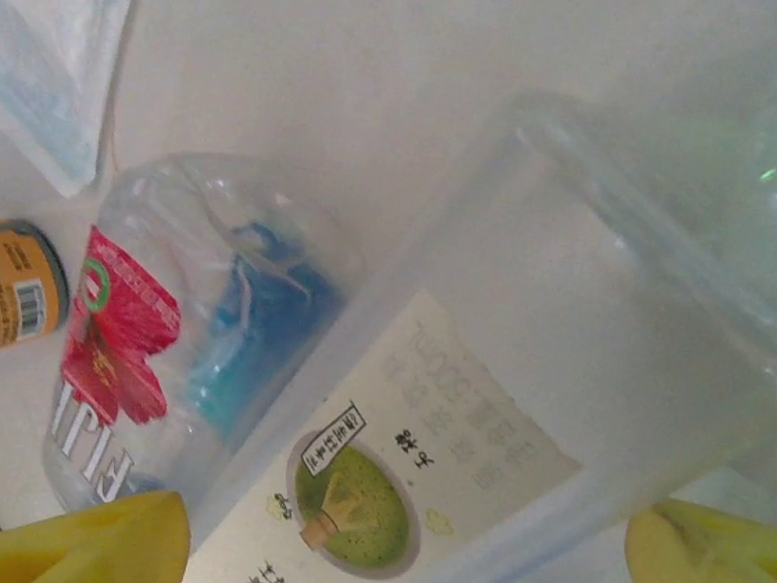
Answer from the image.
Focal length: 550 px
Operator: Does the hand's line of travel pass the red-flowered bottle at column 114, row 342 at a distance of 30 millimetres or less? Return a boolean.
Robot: false
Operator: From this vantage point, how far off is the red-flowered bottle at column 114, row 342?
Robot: about 127 millimetres
